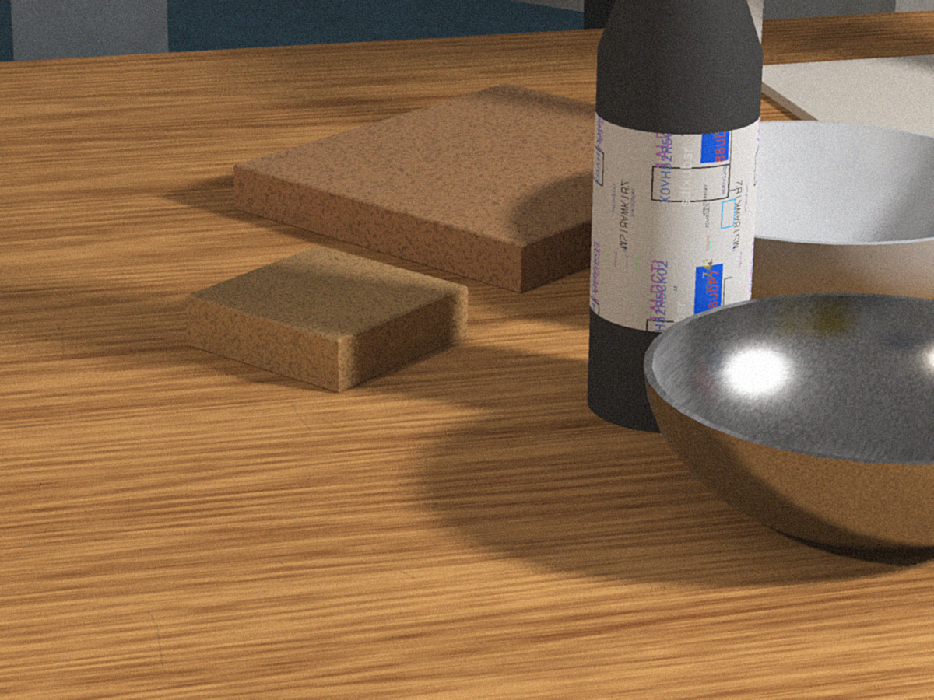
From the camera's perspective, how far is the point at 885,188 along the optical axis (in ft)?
3.746

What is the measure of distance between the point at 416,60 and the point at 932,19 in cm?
33.0

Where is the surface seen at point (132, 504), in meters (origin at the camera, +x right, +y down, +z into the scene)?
(-0.116, 0.053, 0.883)

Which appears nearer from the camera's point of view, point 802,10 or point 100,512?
point 100,512

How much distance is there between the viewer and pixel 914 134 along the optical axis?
1.140m

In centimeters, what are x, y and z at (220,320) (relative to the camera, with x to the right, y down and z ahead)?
(-9.7, -1.2, 100.8)

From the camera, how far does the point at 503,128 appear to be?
1.242 m

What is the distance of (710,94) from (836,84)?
1.650 ft

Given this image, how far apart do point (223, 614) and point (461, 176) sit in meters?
0.404

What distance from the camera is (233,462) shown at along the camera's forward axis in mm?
918

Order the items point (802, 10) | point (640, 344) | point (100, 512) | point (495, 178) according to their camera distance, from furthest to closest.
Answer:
point (802, 10) → point (495, 178) → point (640, 344) → point (100, 512)

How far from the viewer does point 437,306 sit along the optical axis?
40.03 inches

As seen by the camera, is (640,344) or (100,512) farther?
(640,344)

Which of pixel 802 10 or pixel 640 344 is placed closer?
pixel 640 344

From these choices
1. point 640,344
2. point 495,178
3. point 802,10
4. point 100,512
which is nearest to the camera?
point 100,512

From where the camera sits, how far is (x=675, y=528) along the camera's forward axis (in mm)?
869

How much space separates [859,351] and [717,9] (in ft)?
0.458

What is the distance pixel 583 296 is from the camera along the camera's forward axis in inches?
42.69

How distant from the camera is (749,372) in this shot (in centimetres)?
93.1

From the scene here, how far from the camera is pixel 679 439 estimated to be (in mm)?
841

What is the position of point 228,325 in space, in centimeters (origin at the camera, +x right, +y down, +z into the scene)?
(-9.4, -1.0, 100.6)

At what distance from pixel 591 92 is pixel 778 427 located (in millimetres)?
494

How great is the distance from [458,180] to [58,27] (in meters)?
3.091
